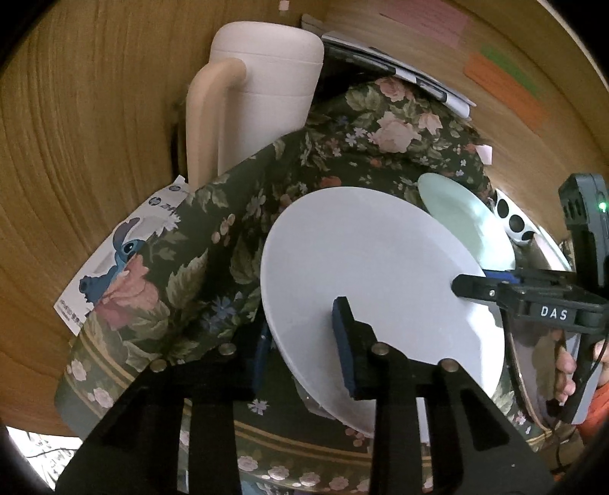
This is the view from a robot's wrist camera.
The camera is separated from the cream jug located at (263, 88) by 4.6 in.
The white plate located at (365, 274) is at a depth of 6.3 in.
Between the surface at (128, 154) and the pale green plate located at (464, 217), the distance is 15.1 in.
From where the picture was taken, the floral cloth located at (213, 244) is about 4.4 in away.
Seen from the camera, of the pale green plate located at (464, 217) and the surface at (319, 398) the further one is the pale green plate located at (464, 217).
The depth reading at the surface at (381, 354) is 2.8 in.
